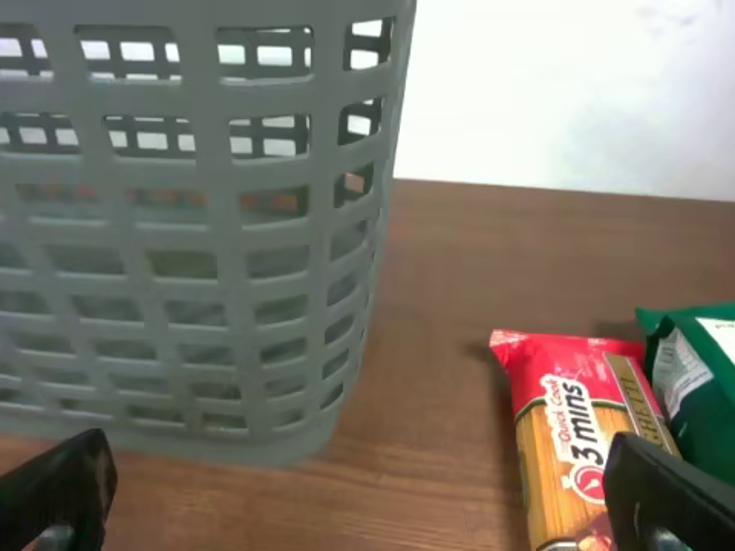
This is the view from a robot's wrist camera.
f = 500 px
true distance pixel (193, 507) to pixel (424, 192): 42.0 centimeters
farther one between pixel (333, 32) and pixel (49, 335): pixel (49, 335)
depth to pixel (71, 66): 12.3 centimeters
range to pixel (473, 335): 36.4 centimeters
